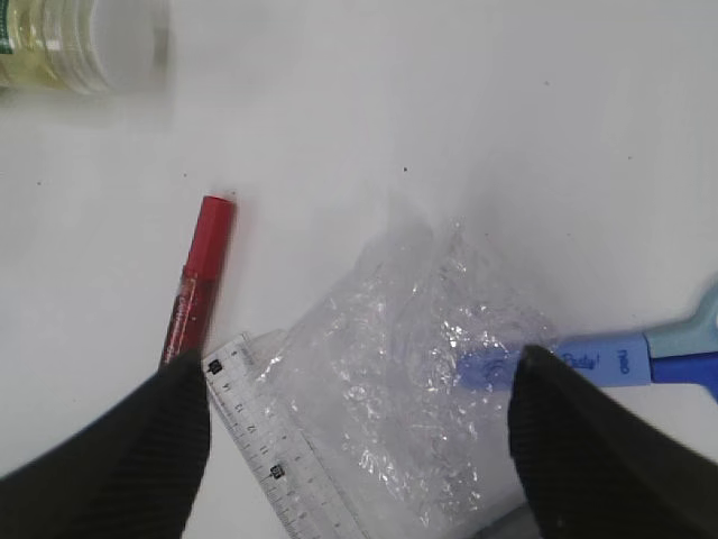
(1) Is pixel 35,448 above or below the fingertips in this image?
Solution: In the image, pixel 35,448 is below the fingertips.
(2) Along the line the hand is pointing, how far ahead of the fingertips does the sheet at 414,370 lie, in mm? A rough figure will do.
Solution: Along where the gripper points, the separation between its tips and the sheet at 414,370 is 78 mm.
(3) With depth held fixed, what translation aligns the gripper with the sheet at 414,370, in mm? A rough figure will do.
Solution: Aligning the claw with the sheet at 414,370 in the tool frame takes 24 mm right and 61 mm down.
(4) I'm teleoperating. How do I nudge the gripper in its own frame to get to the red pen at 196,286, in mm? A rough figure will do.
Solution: In gripper coordinates, the offset from the fingertips to the red pen at 196,286 is 62 mm left, 32 mm down and 96 mm forward.
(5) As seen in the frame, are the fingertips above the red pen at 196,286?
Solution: No.
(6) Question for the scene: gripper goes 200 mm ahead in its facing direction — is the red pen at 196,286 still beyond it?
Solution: no
